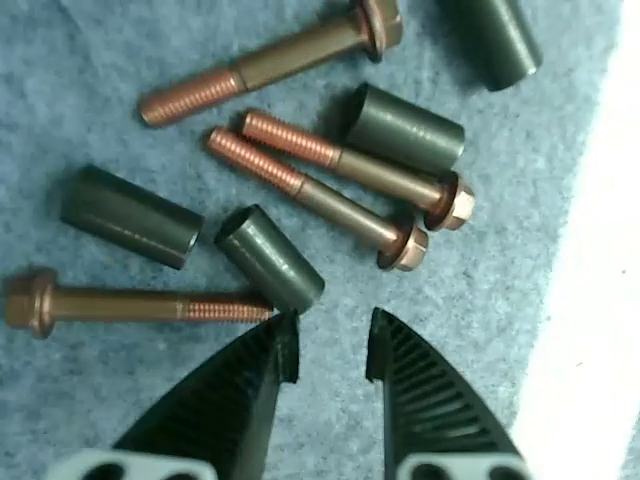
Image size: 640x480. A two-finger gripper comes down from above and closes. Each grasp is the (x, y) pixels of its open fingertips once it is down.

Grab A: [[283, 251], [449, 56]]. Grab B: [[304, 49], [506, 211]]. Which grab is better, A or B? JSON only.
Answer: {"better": "B", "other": "blocked"}

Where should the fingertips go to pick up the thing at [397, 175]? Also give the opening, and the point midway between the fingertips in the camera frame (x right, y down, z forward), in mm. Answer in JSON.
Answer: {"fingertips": [[306, 55], [480, 243]], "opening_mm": 88, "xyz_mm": [23, -26, 146]}

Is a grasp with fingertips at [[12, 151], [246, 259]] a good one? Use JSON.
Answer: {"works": false, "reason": "blocked"}

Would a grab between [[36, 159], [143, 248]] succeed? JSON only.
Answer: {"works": false, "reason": "finger_hits_object"}

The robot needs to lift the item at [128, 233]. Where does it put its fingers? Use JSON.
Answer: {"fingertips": [[112, 271], [165, 151]]}

